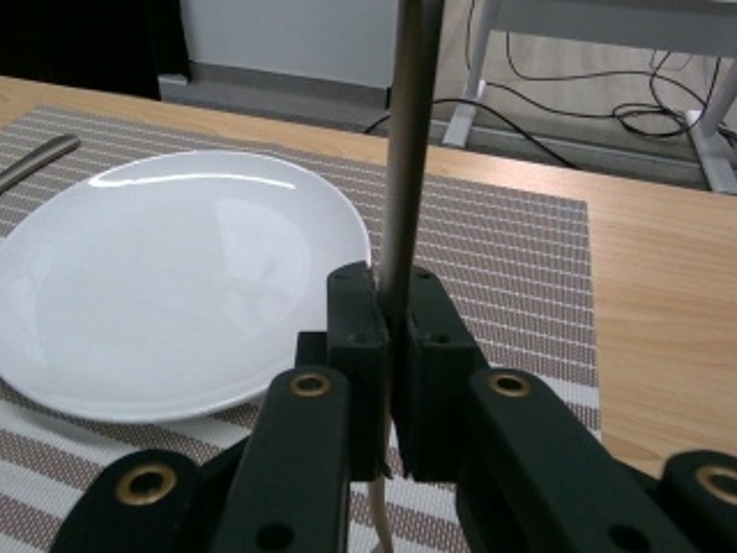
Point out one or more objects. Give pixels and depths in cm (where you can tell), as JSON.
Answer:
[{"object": "striped placemat", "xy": [526, 245], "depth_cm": 30.7}, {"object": "white plate", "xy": [171, 277], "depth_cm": 26.8}, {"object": "metal utensil handle", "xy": [406, 139]}]

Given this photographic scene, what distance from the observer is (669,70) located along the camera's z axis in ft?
6.950

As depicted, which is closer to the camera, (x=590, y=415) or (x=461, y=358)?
(x=461, y=358)

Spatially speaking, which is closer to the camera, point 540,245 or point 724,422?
point 724,422

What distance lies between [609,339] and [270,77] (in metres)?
1.822

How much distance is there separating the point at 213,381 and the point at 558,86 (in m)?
2.084

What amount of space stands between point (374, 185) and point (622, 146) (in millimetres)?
1610

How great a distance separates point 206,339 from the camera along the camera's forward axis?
24.0 cm

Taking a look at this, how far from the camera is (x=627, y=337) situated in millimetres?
261

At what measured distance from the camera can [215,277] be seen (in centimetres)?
27.0

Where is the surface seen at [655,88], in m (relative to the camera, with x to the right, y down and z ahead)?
(1.098, -0.722, 1.988)

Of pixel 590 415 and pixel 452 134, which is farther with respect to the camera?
pixel 452 134

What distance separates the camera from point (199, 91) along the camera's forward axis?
1.873 meters

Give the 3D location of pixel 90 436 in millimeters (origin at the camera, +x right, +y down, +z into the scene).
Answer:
(-118, 68, 205)

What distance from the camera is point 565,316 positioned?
26.8 centimetres

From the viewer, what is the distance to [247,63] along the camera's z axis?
1840 millimetres

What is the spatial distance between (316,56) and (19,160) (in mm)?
1557

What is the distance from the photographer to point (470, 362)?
7.7 cm
